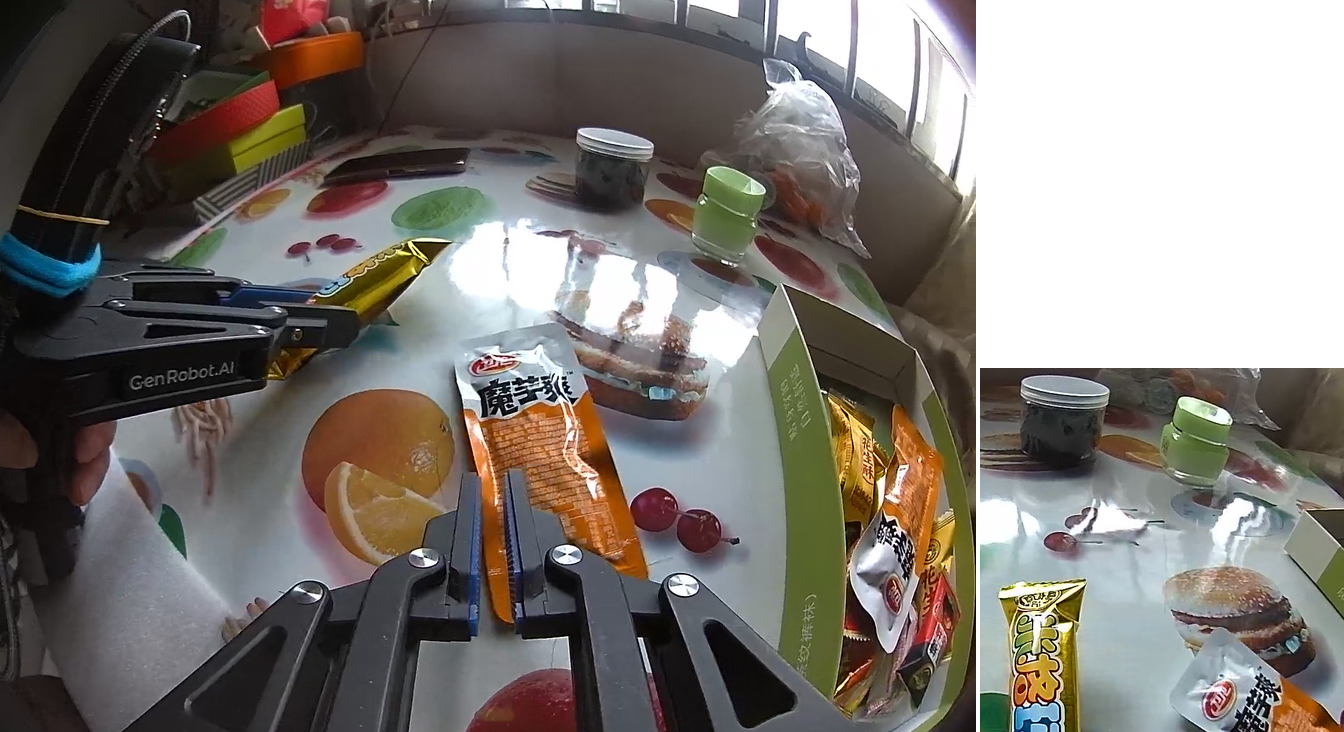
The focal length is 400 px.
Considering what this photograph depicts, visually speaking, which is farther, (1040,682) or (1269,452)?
(1269,452)

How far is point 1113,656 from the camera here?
169 millimetres

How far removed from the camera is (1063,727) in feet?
0.33

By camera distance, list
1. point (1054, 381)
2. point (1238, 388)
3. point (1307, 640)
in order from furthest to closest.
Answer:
point (1238, 388), point (1054, 381), point (1307, 640)

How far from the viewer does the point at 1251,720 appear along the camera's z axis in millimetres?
152

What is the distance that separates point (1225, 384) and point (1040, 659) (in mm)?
461

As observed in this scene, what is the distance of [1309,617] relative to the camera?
245 mm

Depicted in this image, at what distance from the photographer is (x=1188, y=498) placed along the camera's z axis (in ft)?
1.03

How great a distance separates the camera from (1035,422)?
0.29 metres

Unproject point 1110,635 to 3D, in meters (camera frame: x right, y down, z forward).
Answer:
(-0.024, 0.040, 0.178)

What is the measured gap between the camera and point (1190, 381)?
487 mm

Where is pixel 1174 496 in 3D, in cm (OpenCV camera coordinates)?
(1.1, -4.2, 31.0)

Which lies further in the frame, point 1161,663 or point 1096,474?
point 1096,474

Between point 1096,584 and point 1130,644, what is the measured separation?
4.1 cm

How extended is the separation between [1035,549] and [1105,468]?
0.423 feet

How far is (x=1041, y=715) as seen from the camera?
4.03 inches

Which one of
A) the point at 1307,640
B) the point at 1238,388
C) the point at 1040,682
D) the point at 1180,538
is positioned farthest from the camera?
the point at 1238,388

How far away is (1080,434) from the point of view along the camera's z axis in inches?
12.04

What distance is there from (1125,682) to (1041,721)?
63mm

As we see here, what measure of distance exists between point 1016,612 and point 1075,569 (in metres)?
0.07

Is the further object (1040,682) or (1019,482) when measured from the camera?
(1019,482)

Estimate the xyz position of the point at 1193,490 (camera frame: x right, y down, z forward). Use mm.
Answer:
(28, -50, 329)
